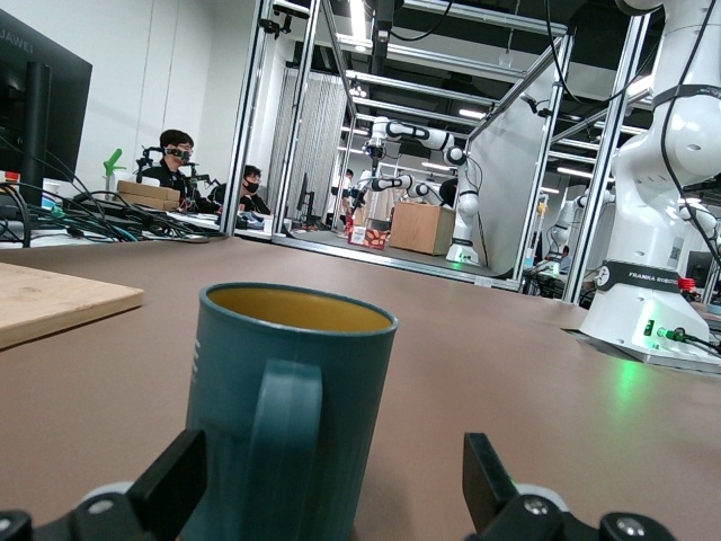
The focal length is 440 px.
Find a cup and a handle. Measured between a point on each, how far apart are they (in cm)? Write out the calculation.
Cup: at (291, 363), depth ≈ 13.6 cm
Handle: at (284, 438), depth ≈ 12.0 cm
Offset across the image ≈ 1.8 cm
Depth offset = 13.6 − 12.0 = 1.6 cm
Distance = √(offset across the image² + depth offset²) = √(1.8² + 1.6²) = 2.4 cm
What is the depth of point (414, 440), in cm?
28.3
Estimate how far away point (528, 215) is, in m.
2.097
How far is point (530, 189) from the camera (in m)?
2.147
